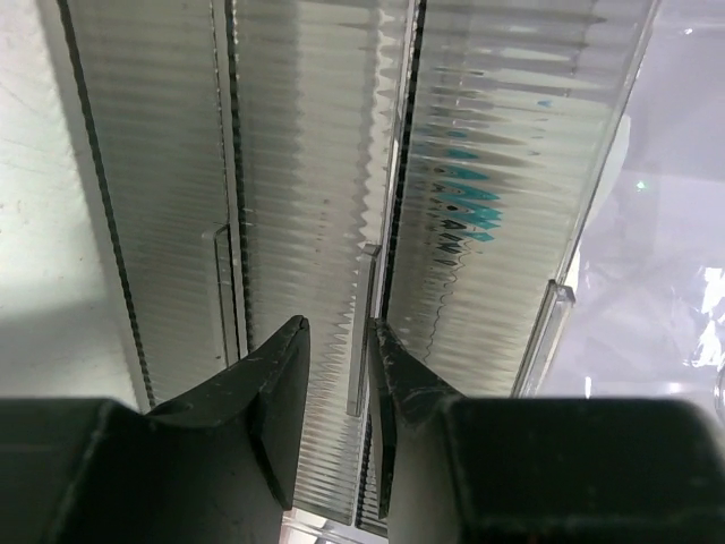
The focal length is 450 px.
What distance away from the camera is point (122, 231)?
153 millimetres

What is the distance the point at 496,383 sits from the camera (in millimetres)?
140

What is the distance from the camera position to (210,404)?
75 millimetres

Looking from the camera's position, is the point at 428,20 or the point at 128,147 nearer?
the point at 428,20

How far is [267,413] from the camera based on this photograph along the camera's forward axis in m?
0.083

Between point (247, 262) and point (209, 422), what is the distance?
0.271 feet

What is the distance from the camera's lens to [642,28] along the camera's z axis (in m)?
0.090

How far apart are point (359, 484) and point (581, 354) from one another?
19.8cm

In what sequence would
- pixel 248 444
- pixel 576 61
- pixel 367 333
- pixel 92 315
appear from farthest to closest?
1. pixel 92 315
2. pixel 367 333
3. pixel 576 61
4. pixel 248 444

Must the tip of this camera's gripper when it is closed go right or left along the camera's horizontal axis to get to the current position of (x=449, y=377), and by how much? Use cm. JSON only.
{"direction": "right", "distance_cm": 3.6}

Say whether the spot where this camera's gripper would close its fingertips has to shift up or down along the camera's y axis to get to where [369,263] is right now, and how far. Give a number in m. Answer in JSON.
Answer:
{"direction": "up", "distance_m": 0.020}

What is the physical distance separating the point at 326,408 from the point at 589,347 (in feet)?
0.710

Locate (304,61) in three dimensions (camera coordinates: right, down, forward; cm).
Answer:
(-1.2, -5.3, 10.9)

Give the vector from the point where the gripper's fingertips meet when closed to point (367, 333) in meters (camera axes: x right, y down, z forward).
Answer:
(0.010, 0.001, -0.012)

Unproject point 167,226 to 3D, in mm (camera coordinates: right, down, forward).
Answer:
(-61, -17, 146)

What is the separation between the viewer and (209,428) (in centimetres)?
5.2

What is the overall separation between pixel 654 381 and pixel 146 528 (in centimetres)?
33.1

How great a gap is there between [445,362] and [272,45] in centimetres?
10.2

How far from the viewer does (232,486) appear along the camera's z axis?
6.2 cm

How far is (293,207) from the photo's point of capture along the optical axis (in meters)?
0.126

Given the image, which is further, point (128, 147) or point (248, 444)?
point (128, 147)

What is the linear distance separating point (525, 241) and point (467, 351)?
0.039 m

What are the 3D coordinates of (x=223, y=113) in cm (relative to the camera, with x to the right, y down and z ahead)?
(-3.6, -4.4, 12.1)

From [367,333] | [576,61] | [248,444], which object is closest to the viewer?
[248,444]

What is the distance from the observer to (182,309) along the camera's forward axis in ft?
0.531

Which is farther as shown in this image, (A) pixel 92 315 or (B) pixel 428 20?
(A) pixel 92 315

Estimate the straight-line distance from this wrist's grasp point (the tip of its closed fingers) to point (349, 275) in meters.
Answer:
0.026
